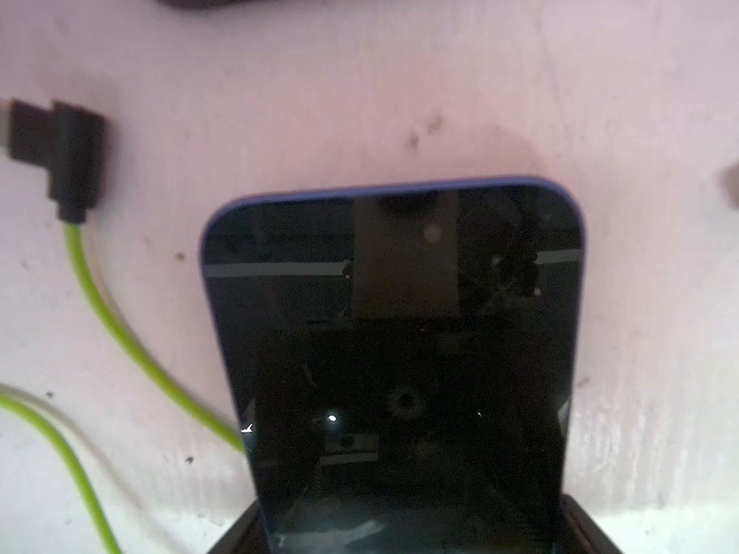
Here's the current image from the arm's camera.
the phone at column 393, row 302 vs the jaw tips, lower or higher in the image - Higher
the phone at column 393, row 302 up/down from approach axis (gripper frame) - Up by 5.9cm
